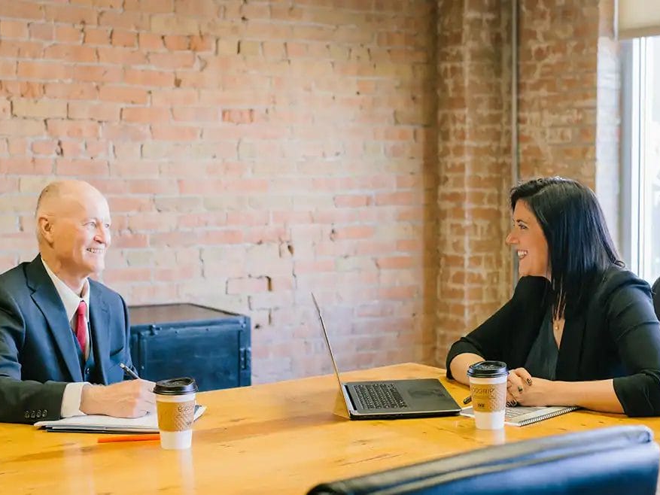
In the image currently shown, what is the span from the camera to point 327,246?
494 cm

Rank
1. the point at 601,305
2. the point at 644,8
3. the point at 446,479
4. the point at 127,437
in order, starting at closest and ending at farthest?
1. the point at 446,479
2. the point at 127,437
3. the point at 601,305
4. the point at 644,8

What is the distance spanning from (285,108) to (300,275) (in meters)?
0.84

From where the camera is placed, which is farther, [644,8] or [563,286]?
[644,8]

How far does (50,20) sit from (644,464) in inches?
140

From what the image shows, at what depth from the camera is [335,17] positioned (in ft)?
16.1

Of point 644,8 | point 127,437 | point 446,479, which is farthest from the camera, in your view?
point 644,8

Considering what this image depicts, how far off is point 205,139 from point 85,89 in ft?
2.02

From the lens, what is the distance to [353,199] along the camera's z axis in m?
5.02

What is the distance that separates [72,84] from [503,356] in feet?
7.56

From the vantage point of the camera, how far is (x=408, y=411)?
7.82 feet

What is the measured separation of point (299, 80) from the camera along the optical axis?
189 inches

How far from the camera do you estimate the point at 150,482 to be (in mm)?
1835

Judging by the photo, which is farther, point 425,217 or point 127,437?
point 425,217

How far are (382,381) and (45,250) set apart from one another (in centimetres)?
103

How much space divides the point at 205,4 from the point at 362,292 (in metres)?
1.68

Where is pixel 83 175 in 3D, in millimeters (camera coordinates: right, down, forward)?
(-1091, -318, 4214)

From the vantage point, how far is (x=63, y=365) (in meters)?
2.59

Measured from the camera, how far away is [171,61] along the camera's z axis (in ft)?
14.5

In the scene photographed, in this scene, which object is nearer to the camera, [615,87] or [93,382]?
[93,382]

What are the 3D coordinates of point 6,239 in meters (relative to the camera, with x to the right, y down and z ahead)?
(-1.38, -0.03, 4.05)

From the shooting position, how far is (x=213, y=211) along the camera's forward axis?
180 inches

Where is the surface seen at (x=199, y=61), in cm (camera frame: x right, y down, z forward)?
(-61, -87, 449)
